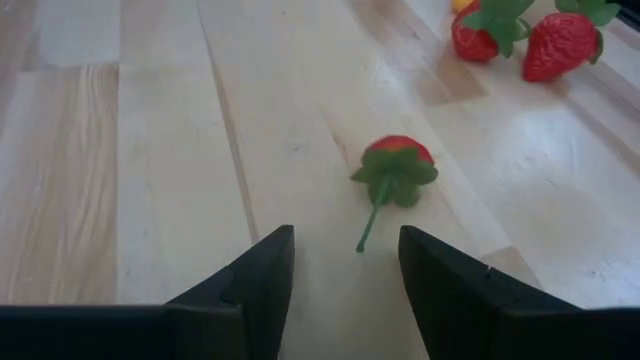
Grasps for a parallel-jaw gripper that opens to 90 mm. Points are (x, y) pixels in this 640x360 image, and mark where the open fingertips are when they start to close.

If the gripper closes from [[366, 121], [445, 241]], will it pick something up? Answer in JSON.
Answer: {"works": true}

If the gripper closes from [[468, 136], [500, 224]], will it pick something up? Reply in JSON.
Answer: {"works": false, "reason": "misses"}

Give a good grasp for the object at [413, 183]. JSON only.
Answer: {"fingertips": [[336, 153], [459, 203]]}

